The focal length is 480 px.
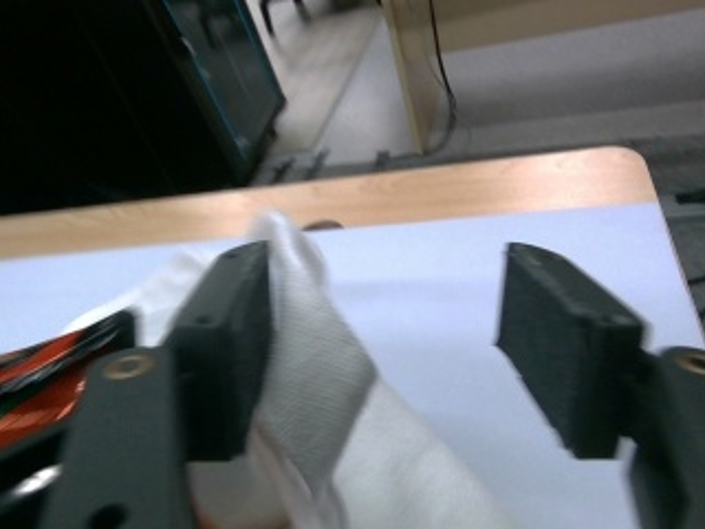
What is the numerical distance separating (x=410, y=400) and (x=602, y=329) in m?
0.184

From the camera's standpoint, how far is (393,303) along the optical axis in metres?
0.293

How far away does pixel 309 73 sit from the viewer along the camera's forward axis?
247.3cm

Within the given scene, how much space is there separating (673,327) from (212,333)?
24.1 centimetres

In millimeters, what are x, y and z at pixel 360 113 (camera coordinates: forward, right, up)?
(1981, 33, 625)

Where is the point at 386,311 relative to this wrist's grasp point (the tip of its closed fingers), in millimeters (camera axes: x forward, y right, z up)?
(178, 10, -22)

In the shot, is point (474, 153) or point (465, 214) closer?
point (465, 214)

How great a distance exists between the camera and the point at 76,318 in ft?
1.264

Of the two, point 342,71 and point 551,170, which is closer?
point 551,170

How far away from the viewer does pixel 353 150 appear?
1.788 m

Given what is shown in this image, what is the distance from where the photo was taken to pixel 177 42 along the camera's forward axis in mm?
1371

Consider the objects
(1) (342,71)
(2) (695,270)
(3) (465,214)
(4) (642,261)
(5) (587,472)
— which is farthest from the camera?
(1) (342,71)

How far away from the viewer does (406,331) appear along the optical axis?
277mm

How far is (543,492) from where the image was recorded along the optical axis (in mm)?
199

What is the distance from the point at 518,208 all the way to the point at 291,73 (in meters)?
2.447

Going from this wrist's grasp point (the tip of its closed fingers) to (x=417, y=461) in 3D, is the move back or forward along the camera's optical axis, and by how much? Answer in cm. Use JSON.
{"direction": "forward", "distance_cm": 9.9}

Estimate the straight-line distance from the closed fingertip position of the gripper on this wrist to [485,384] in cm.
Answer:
15.1

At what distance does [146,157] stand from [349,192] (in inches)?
48.08

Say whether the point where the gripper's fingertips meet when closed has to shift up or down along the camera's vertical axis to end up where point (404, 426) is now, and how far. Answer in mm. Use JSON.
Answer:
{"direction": "down", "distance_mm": 69}

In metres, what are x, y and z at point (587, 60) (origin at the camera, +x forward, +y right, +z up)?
(1.792, 0.892, 0.774)

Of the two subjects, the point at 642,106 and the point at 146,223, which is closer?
the point at 146,223

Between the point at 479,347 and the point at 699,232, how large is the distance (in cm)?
113.9

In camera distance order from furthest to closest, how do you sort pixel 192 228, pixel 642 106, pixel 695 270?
pixel 642 106 > pixel 695 270 > pixel 192 228

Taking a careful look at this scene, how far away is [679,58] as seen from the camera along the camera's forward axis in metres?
1.619

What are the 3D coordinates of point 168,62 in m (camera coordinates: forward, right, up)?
(1.343, -0.515, 0.565)

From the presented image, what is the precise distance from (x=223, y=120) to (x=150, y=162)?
0.284 metres

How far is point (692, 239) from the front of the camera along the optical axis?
1099 millimetres
